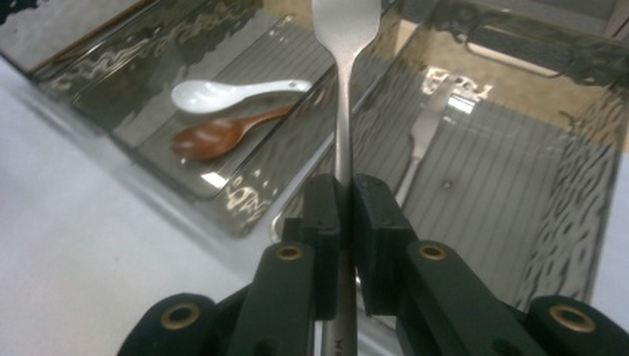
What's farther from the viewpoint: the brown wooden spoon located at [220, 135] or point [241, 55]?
point [241, 55]

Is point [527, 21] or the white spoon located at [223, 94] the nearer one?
point [527, 21]

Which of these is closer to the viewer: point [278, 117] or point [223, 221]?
point [223, 221]

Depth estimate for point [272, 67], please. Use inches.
13.7

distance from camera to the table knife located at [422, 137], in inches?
11.6

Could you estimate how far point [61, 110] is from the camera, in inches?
13.5

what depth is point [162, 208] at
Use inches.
10.9

